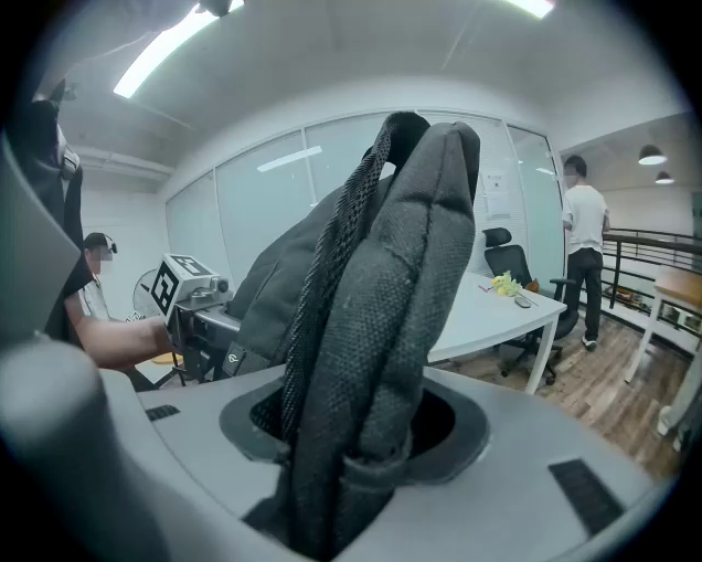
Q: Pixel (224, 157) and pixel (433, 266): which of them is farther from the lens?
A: pixel (224, 157)
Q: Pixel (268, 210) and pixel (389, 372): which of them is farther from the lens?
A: pixel (268, 210)
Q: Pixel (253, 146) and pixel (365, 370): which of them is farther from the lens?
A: pixel (253, 146)
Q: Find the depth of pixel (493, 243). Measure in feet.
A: 4.0 feet
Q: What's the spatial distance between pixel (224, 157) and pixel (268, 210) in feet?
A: 3.0 feet
